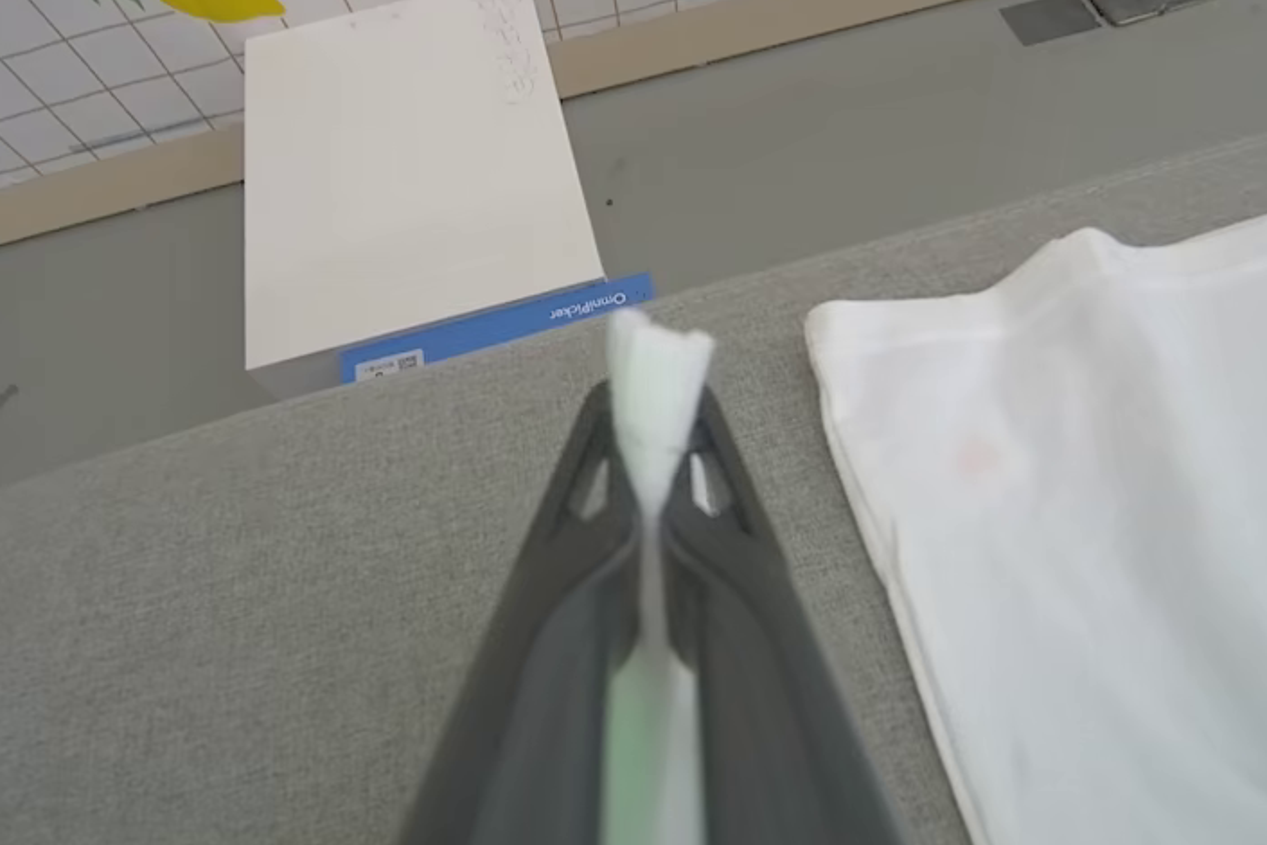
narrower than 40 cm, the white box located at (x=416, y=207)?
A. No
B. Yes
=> B. Yes
